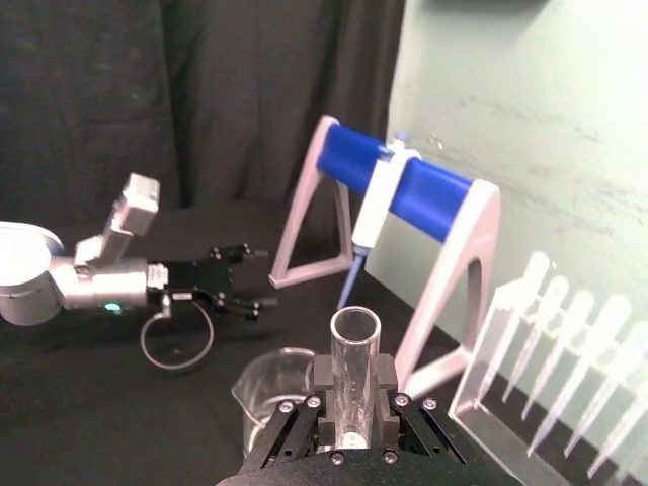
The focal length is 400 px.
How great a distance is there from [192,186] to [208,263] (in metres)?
0.446

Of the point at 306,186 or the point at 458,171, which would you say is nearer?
the point at 306,186

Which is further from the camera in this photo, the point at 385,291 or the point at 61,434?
the point at 385,291

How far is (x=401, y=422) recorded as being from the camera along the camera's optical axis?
134 millimetres

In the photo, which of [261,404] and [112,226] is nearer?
[112,226]

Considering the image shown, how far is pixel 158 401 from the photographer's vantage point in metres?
0.451

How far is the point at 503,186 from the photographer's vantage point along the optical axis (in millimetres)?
790

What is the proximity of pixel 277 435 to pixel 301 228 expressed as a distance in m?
0.746

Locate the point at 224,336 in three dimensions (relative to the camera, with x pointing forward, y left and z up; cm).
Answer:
(55.2, 13.7, -12.9)

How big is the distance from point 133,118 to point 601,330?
77.7cm

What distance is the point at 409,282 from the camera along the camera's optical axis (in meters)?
1.074

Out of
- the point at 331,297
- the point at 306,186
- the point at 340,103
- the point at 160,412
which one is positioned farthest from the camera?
the point at 340,103

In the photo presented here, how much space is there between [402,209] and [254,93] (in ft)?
1.722

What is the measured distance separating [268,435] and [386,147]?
0.378 m

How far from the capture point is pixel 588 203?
2.202 ft

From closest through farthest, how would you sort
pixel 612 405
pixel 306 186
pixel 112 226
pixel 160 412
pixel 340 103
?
pixel 112 226
pixel 160 412
pixel 306 186
pixel 612 405
pixel 340 103

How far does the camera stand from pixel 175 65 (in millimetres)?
750

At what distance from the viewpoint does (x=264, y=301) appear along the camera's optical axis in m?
0.485

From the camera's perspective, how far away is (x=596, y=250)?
0.678 metres

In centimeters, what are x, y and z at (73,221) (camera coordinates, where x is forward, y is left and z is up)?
(78.0, 49.2, 4.5)

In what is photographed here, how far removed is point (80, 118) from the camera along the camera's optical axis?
698 millimetres

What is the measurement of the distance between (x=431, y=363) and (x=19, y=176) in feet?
2.491

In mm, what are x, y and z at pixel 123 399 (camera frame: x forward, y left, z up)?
(449, 227, -177)
